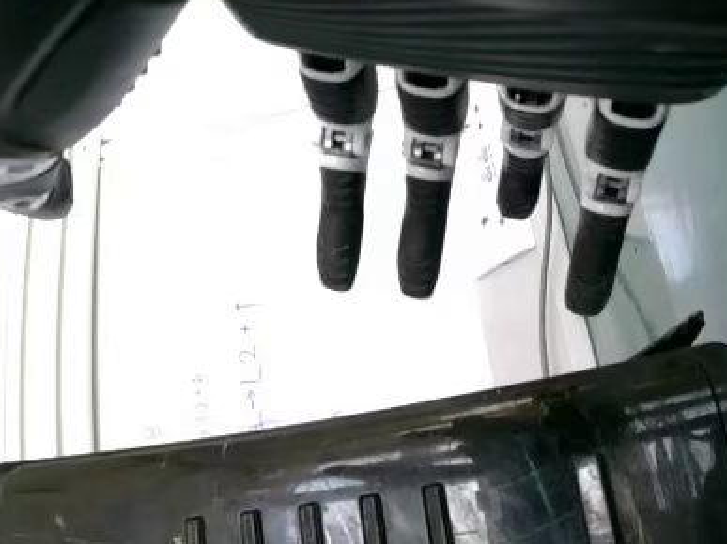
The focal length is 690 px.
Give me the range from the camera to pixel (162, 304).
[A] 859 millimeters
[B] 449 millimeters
A
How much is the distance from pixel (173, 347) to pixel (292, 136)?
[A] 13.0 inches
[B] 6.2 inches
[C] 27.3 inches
A
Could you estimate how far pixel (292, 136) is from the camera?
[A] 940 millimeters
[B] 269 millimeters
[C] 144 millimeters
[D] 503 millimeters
A
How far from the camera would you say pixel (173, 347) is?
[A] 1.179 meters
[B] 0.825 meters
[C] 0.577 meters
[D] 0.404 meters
B
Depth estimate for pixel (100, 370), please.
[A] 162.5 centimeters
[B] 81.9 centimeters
B
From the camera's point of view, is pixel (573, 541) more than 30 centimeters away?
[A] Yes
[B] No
B
